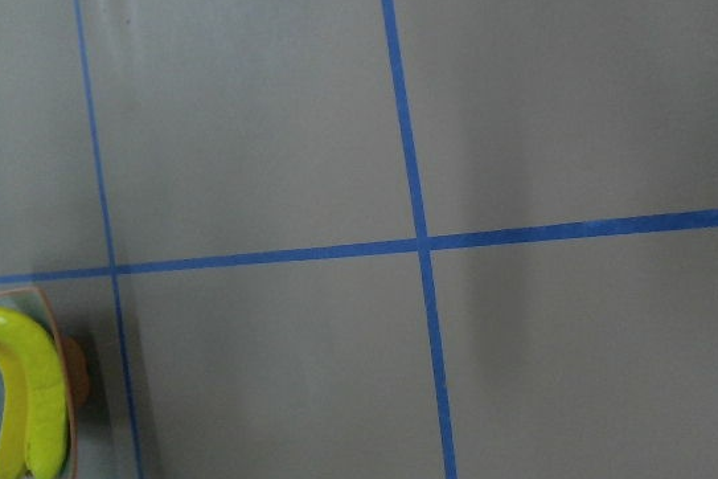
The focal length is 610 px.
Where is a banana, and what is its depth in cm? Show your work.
Position in the image: (17, 332)
Edges: (17, 312), (58, 472)
Size in pixels = √((58 − 17)² + (472 − 312)²) = 165 px
Physical size ≈ 17.4 cm
Depth = focal length × physical size / size in pixels = 610 × 17.4 / 165 = 64.3 cm
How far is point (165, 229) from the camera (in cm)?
60.4
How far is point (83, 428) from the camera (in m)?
0.723
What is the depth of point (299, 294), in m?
0.514
